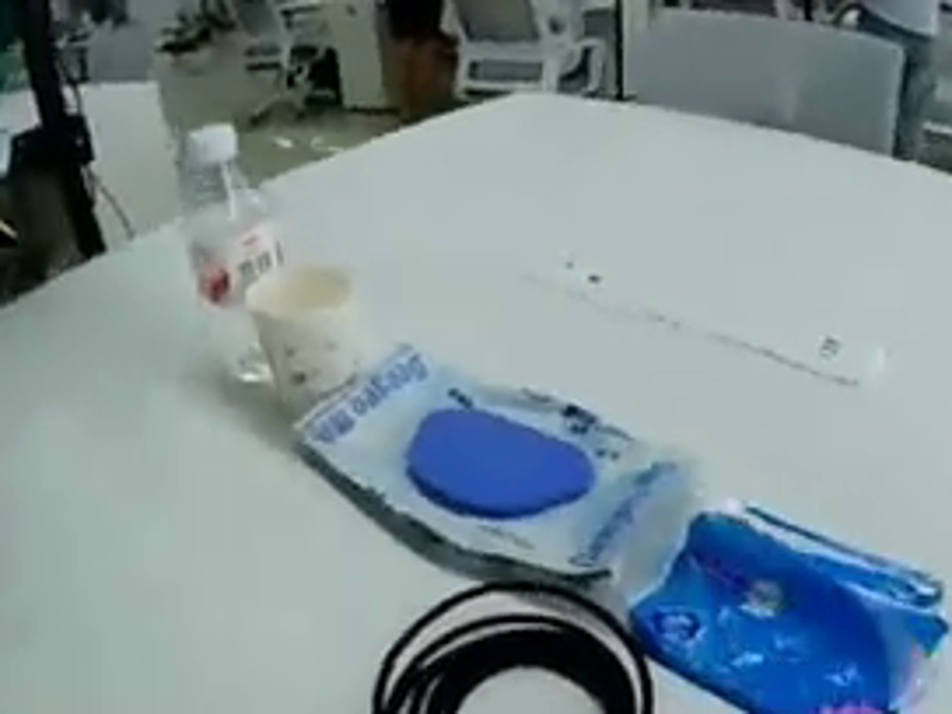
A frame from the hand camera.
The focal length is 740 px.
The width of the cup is 5.8 cm.
